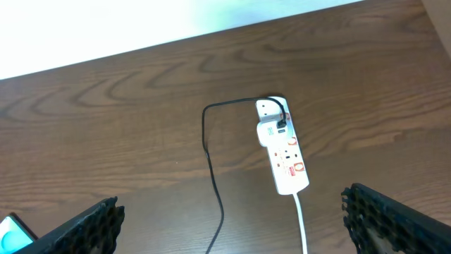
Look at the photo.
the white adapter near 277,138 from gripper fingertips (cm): 36.5
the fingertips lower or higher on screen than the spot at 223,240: higher
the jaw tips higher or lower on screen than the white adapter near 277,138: lower
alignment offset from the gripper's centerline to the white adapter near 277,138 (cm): right: 10.3; down: 13.6
